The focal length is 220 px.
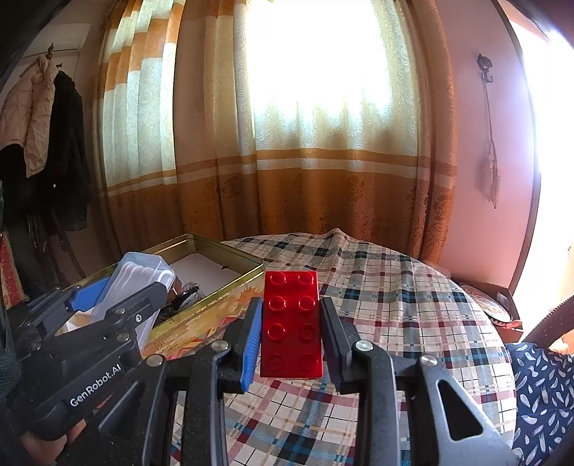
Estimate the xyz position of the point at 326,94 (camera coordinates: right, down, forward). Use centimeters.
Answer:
(11.2, -46.6, 54.8)

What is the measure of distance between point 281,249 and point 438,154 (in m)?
0.48

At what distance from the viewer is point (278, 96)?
589 mm

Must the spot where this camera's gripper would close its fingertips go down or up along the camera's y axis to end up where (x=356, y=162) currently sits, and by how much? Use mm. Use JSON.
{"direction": "up", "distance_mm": 274}

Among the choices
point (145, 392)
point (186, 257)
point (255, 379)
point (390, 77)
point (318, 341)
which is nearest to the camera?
point (145, 392)

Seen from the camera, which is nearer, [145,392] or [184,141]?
[145,392]

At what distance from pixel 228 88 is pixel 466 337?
90.9cm

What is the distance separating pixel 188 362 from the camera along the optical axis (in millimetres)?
70

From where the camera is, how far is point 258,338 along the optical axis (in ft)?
0.33

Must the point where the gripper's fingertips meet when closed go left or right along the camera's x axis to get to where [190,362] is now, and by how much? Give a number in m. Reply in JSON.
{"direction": "left", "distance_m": 0.039}

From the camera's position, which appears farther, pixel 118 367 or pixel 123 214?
pixel 123 214

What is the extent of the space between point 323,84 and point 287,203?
412mm

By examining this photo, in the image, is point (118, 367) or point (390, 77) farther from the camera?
point (390, 77)

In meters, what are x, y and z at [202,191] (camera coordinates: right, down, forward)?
(-0.317, -0.203, 0.744)

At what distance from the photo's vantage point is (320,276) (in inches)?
13.27

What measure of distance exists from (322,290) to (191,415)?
27.0 centimetres

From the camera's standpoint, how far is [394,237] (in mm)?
632

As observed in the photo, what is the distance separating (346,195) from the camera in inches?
24.74

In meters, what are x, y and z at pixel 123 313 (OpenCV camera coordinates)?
(-0.090, 0.036, 0.091)

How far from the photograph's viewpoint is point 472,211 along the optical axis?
0.58m

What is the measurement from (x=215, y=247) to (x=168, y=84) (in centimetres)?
87.9

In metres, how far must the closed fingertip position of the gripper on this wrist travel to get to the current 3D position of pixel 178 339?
0.14

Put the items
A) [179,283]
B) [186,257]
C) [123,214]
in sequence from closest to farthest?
[179,283]
[186,257]
[123,214]

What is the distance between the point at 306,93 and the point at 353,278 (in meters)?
0.57

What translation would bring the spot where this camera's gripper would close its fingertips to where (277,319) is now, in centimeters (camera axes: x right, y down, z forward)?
(-0.8, 0.1, -1.9)

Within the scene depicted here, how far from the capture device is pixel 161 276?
142 mm

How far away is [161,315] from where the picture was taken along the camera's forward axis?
21.1 centimetres
